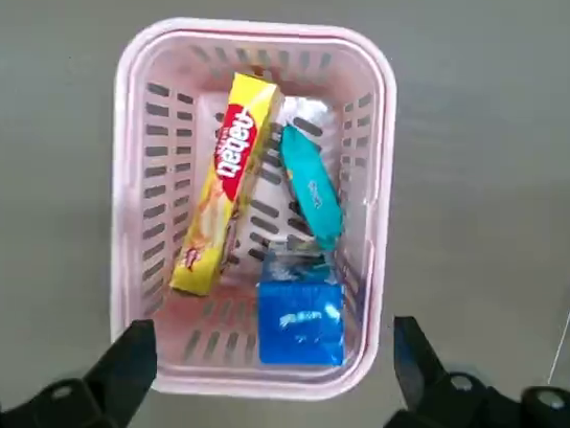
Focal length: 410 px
- Cutting away the image from the top down, is the yellow snack gone before the blue packet seen at column 300, row 292?
- Yes.
- A rangefinder aimed at the slim teal packet seen at column 312, row 186 accidentally measured the blue packet seen at column 300, row 292 instead. Is the resulting reading for the slim teal packet seen at column 312, row 186 too low or too high?
- Too low.
